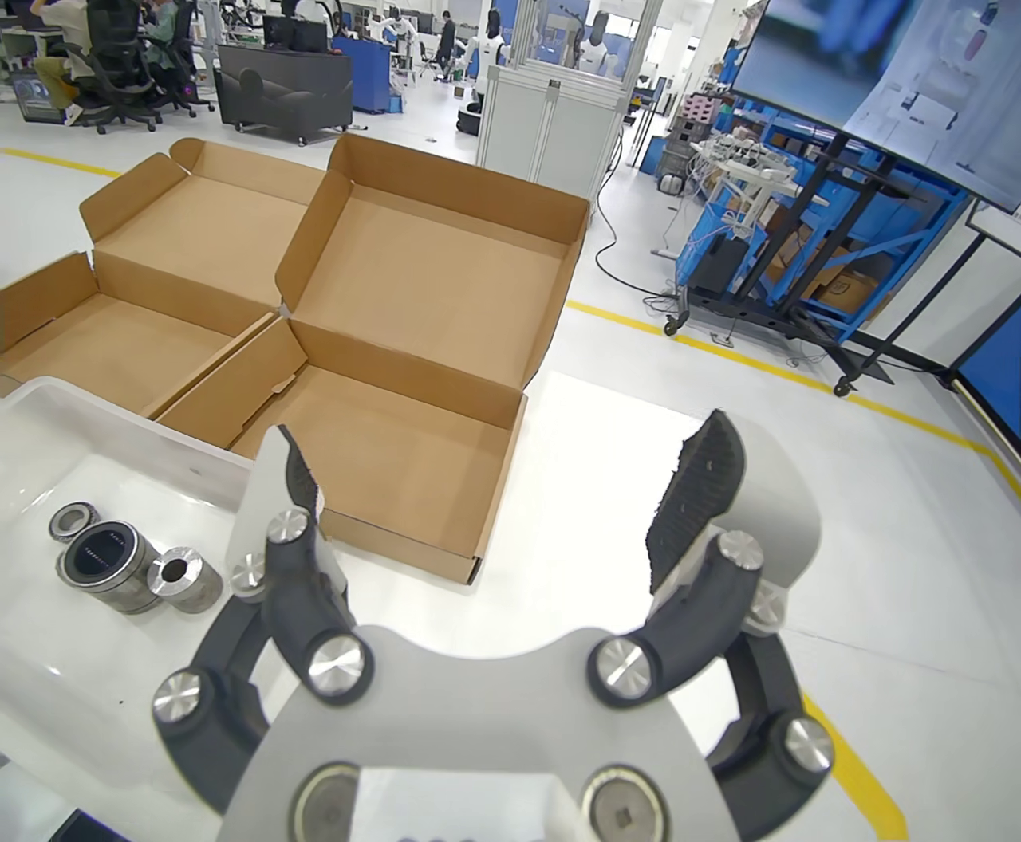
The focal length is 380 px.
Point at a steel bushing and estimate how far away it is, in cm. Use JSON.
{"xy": [108, 560], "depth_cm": 27.9}
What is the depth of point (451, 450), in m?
0.453
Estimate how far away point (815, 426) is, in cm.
158.7
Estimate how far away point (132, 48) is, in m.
2.125
